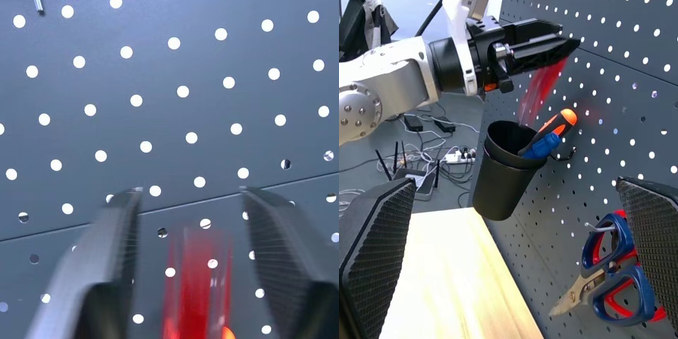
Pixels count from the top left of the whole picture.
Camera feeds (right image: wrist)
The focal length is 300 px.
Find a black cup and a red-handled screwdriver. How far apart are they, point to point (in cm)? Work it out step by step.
Black cup: at (504, 171), depth ≈ 32.9 cm
Red-handled screwdriver: at (541, 89), depth ≈ 33.1 cm
Difference across the image ≈ 10.0 cm
Depth difference = 33.1 − 32.9 = 0.2 cm
Straight-line distance = √(difference across the image² + depth difference²) = √(10.0² + 0.2²) = 10.0 cm
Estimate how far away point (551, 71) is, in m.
0.305
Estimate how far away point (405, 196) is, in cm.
9.5
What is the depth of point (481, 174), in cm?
36.0
